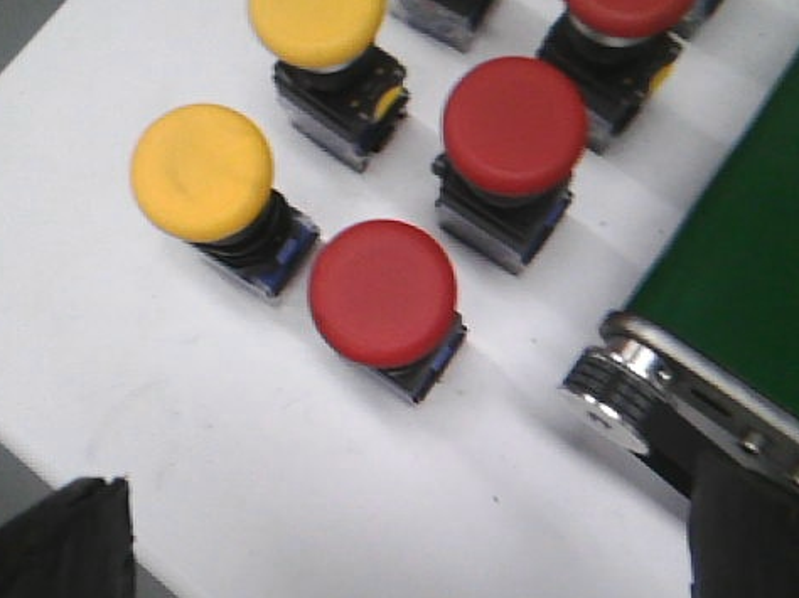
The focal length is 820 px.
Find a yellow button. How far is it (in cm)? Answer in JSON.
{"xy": [203, 159], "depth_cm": 21.8}
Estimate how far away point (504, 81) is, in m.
0.217
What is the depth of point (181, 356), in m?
0.284
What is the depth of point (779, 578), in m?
0.087
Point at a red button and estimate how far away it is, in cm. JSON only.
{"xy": [383, 282], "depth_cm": 20.8}
